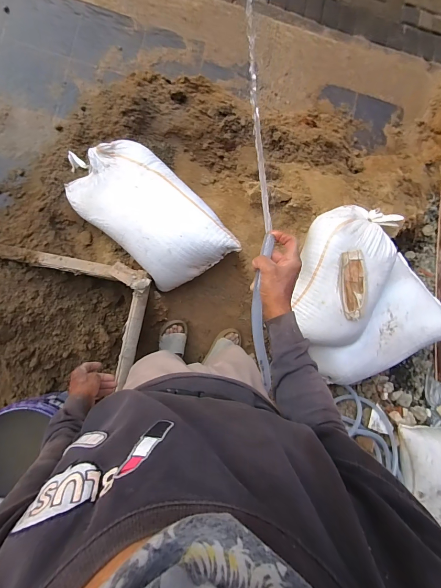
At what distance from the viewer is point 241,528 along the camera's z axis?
0.15 metres

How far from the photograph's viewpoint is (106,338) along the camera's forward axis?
121.5 cm

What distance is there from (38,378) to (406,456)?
1.57m

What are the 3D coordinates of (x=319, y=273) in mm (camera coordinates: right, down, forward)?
(342, -69, 1027)

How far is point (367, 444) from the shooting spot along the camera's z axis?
1330mm

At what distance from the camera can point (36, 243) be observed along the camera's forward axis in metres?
1.14

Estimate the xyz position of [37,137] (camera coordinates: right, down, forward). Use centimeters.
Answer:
(-81.3, -69.7, 132.4)

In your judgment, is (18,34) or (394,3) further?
(394,3)

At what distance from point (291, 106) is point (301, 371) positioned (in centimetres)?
156.4

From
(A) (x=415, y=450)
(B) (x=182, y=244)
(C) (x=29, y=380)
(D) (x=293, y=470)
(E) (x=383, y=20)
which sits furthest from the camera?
(E) (x=383, y=20)

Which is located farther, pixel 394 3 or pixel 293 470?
pixel 394 3

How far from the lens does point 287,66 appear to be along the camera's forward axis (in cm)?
153.6

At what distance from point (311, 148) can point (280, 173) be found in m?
0.24

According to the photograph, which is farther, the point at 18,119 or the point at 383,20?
the point at 383,20

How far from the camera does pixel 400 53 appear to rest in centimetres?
164.0

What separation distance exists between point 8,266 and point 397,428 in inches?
68.54

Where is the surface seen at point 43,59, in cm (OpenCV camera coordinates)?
(-81.2, -107.3, 136.5)

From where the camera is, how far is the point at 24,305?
1048 mm

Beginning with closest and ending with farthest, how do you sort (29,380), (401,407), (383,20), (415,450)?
(29,380) → (415,450) → (401,407) → (383,20)

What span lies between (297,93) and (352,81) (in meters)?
0.33

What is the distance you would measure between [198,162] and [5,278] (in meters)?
0.84

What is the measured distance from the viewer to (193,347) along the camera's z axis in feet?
4.35

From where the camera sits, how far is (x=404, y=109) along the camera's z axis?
1.63m
